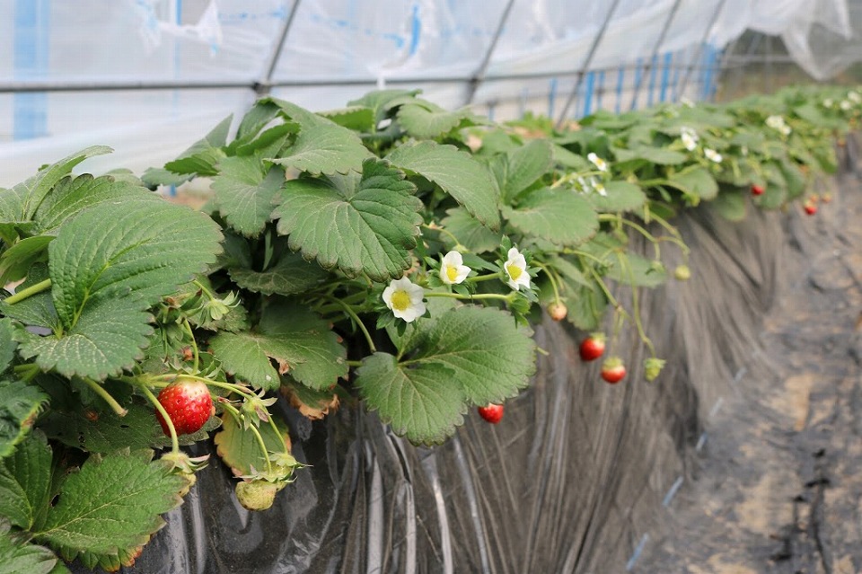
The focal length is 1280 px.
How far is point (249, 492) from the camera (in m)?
0.738
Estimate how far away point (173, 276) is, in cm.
71.3
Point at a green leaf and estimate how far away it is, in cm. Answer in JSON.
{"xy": [118, 281], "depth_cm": 71.3}
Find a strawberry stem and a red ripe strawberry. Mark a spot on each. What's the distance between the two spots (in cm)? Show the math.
Strawberry stem: at (356, 321), depth ≈ 91.6 cm
Red ripe strawberry: at (186, 406), depth ≈ 71.4 cm
Difference across the image ≈ 9.3 cm
Depth difference = 91.6 - 71.4 = 20.2 cm
Distance = sqrt(difference across the image^2 + depth difference^2) = sqrt(9.3^2 + 20.2^2) = 22.2 cm
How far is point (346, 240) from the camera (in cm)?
81.2
